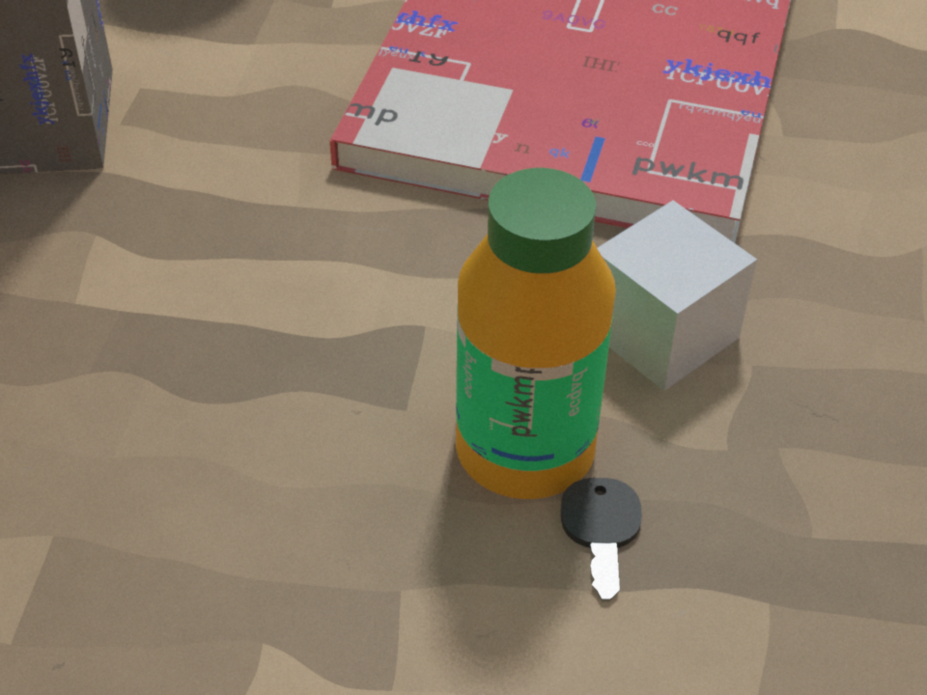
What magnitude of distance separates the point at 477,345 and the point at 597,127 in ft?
0.58

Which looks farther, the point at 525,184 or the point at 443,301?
the point at 443,301

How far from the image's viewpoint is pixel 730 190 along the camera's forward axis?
0.55m

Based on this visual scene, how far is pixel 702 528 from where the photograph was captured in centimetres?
46.3

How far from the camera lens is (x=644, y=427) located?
490 millimetres

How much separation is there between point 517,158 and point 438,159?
3.0 centimetres

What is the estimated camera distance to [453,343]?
0.52m

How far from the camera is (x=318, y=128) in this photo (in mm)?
594

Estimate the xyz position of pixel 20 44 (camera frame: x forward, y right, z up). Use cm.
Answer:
(52.9, -16.1, 11.0)

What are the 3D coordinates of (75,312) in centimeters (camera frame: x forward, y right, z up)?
(52.3, -13.9, 1.3)

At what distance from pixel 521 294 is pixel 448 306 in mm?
119

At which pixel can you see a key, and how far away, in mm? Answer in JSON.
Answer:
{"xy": [602, 525], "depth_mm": 459}

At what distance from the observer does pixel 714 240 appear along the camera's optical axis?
0.50 metres

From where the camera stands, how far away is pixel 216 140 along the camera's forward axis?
588 mm

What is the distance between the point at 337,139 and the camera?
565 millimetres

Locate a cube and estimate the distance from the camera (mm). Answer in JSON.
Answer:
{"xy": [675, 293], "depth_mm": 478}

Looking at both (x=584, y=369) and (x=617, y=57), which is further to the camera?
(x=617, y=57)

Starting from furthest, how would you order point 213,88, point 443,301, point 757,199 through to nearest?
1. point 213,88
2. point 757,199
3. point 443,301

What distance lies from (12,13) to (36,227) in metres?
0.08
